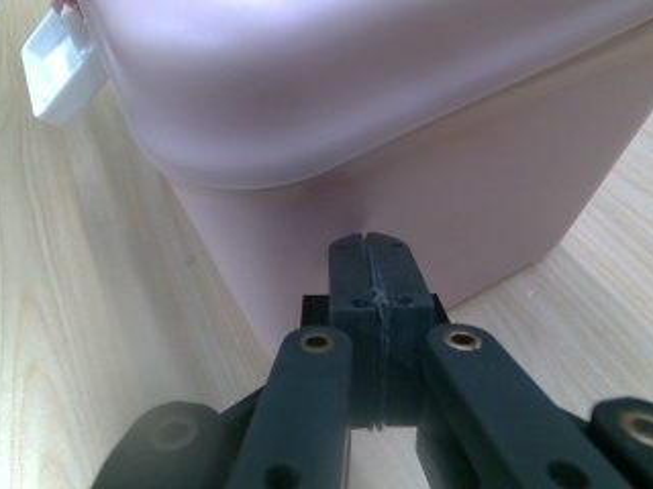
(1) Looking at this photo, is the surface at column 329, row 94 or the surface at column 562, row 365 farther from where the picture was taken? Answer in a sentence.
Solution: Of the surface at column 329, row 94 and the surface at column 562, row 365, the more distant from the viewpoint is the surface at column 562, row 365.
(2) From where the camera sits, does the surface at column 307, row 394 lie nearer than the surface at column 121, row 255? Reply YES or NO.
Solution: YES
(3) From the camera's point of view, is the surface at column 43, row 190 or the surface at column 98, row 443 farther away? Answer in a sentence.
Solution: For the surface at column 98, row 443 versus the surface at column 43, row 190, the deeper object is the surface at column 43, row 190.
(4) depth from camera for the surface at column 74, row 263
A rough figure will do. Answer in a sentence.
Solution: The surface at column 74, row 263 is at a depth of 23 centimeters.
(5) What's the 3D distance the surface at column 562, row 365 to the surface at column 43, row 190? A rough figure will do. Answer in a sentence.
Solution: The estimated distance from the surface at column 43, row 190 to the surface at column 562, row 365 is 28 centimeters.
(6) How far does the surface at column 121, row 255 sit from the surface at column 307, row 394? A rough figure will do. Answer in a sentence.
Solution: The distance of the surface at column 307, row 394 from the surface at column 121, row 255 is about 20 centimeters.
